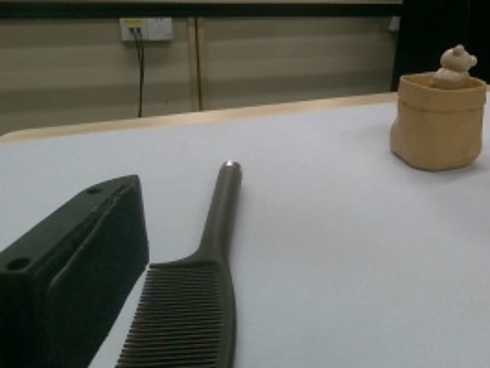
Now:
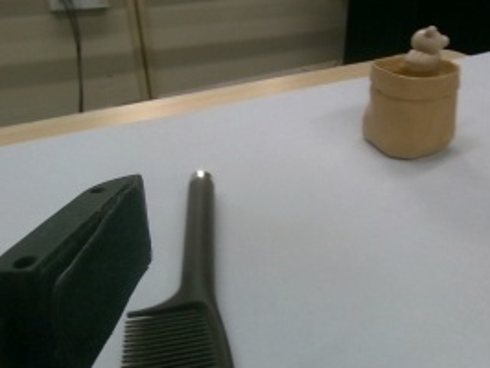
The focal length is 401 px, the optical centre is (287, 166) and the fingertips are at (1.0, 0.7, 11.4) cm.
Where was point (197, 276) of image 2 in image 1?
[215, 242]
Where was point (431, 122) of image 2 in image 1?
[455, 134]
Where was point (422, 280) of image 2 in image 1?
[430, 272]
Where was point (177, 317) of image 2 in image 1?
[193, 272]
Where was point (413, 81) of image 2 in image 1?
[437, 93]
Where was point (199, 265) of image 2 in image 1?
[218, 234]
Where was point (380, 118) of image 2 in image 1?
[405, 130]
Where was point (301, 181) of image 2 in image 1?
[324, 181]
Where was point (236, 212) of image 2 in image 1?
[259, 202]
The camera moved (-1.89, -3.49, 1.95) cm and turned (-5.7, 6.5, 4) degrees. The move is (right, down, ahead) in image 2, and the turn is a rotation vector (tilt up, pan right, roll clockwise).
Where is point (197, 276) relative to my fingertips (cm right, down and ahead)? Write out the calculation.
In image 1: (215, 242)
Lens distortion: small
With the camera's turn undone = (215, 242) rotated by (5.7, -6.5, -4) degrees = (173, 209)
Parallax in y = 209 − 276 = -67 px
Pixels from centre = 209 − 166 = 43 px
Depth = (focal length × move down − pixels from centre × move ahead) / parallax = (401 × (-3.49) − 43 × 1.95) / (-67) = (-1399.49 − 83.85) / (-67) = -1483.34 / (-67) = 22.1 cm
Right of the camera = (x − centre x) × depth / focal length = (197 − 287) × 22.1 / 401 = -5.0 cm
Down from the camera = (y − centre y) × depth / focal length = (276 − 166) × 22.1 / 401 = 6.1 cm
Offset = (right, down, depth) − fingertips = (-5.0, 6.1, 22.1) − (1.0, 0.7, 11.4) = (-6.0, 5.4, 10.7) cm
Between the fingers? no
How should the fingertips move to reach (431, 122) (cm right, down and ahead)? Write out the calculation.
In image 1: (455, 134)
Lens distortion: small
With the camera's turn undone = (455, 134) rotated by (5.7, -6.5, -4) degrees = (402, 86)
Parallax in y = 86 − 122 = -36 px
Pixels from centre = 86 − 166 = -80 px
Depth = (focal length × move down − pixels from centre × move ahead) / parallax = (401 × (-3.49) − (-80) × 1.95) / (-36) = (-1399.49 − (-156)) / (-36) = -1243.49 / (-36) = 34.5 cm
Right of the camera = (x − centre x) × depth / focal length = (431 − 287) × 34.5 / 401 = 12.4 cm
Down from the camera = (y − centre y) × depth / focal length = (122 − 166) × 34.5 / 401 = -3.8 cm
Offset = (right, down, depth) − fingertips = (12.4, -3.8, 34.5) − (1.0, 0.7, 11.4) = (11.4, -4.5, 23.1) cm
Between the fingers? no
